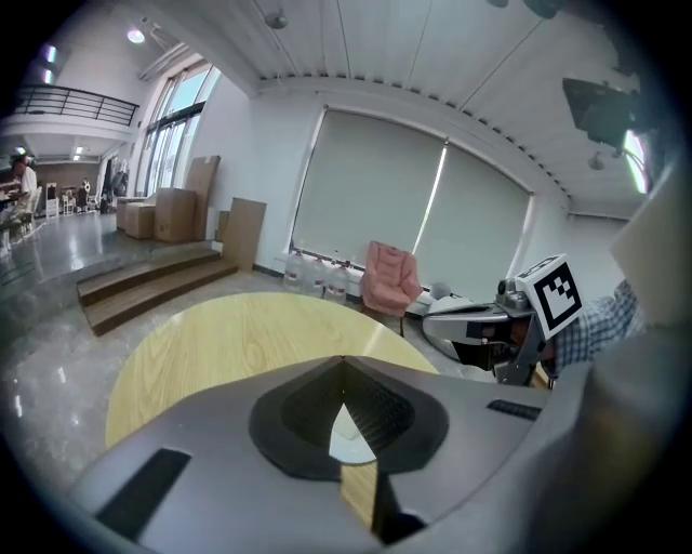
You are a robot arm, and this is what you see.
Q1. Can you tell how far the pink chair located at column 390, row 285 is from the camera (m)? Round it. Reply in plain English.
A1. From where the picture was taken, the pink chair located at column 390, row 285 is about 1.77 metres away.

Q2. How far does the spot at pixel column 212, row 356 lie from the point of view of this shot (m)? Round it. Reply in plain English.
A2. The distance from the camera to the spot at pixel column 212, row 356 is 0.19 metres.

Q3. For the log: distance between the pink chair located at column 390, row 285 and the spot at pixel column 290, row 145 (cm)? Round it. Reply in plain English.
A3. distance from the pink chair located at column 390, row 285 to the spot at pixel column 290, row 145 is roughly 210 centimetres

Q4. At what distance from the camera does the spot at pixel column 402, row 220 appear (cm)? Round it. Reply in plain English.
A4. In this image, the depth of the spot at pixel column 402, row 220 is roughly 192 centimetres.

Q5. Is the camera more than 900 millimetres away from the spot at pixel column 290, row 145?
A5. yes

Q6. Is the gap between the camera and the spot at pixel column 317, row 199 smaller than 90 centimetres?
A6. no

